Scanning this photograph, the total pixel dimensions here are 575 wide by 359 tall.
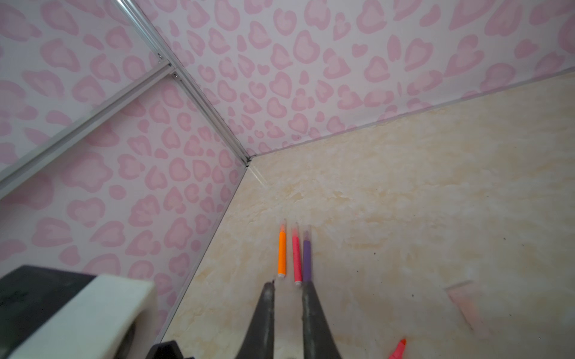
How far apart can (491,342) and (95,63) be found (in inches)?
34.54

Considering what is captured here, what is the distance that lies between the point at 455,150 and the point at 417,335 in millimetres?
330

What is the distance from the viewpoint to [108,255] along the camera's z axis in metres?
0.477

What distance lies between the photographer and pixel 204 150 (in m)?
0.727

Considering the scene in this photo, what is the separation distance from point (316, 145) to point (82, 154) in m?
0.598

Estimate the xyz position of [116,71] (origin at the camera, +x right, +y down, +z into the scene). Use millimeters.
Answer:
(-448, -272, 532)

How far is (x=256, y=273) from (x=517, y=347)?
397 mm

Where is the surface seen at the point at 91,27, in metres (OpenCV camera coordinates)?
(-0.481, -0.354, 0.496)

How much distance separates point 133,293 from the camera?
70 mm

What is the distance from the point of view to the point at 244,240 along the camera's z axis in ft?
1.762

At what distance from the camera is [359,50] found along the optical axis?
1.632ft

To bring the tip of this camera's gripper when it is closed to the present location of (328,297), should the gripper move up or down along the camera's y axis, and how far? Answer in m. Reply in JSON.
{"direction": "down", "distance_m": 0.139}

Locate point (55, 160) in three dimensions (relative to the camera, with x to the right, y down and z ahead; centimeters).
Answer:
(-48.4, -4.0, 42.1)

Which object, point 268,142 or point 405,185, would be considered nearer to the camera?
point 405,185

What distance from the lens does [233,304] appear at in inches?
16.95

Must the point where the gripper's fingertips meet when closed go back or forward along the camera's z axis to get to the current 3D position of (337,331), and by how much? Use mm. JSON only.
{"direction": "forward", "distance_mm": 215}

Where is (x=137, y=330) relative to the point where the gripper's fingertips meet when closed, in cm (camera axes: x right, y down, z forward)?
(-5.3, 0.1, -2.1)

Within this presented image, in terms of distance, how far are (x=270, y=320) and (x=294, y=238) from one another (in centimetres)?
38.9

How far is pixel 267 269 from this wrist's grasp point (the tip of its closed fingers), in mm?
376

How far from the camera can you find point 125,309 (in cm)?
6.4

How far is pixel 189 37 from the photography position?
0.587 metres

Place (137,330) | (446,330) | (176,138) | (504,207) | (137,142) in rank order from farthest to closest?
1. (176,138)
2. (137,142)
3. (504,207)
4. (446,330)
5. (137,330)

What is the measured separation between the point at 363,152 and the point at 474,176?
0.225 meters

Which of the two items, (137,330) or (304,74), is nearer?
(137,330)

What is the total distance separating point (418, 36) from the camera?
44.7 cm

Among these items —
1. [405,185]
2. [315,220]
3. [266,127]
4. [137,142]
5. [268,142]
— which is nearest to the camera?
[405,185]

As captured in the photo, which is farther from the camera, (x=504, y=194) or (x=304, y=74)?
(x=304, y=74)
